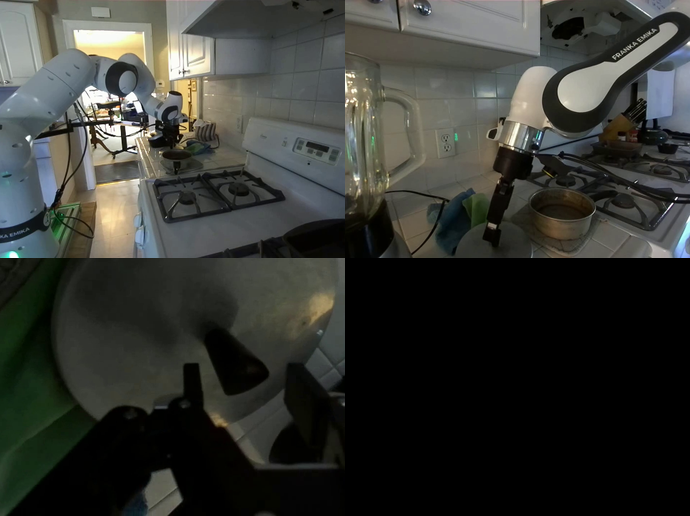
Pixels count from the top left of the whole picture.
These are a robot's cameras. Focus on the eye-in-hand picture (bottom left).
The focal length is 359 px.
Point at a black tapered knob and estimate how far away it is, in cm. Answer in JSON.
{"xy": [232, 360], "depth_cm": 15.8}
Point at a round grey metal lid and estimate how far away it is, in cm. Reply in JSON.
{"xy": [139, 277], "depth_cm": 15.3}
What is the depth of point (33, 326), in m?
0.167
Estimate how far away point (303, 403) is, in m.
0.145
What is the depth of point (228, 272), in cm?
16.1
